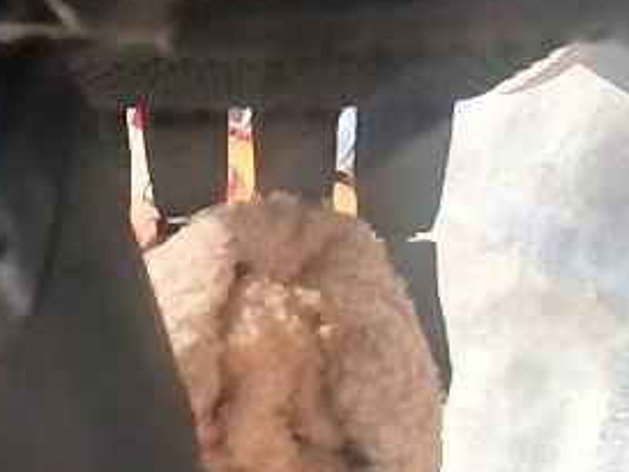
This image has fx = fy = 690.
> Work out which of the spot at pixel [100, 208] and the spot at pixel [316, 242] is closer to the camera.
That would be the spot at pixel [100, 208].
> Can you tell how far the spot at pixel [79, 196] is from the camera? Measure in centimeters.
Approximately 5.9 centimeters.
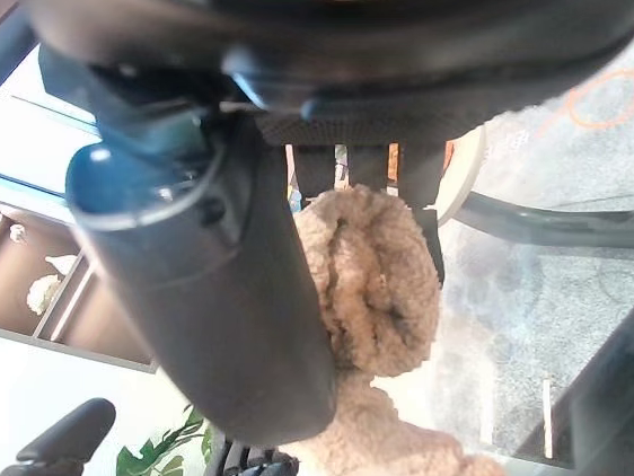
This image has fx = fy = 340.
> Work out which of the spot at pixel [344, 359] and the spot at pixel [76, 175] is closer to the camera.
That would be the spot at pixel [76, 175].
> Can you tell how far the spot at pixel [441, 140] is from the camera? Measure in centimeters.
Approximately 7.1 centimeters.
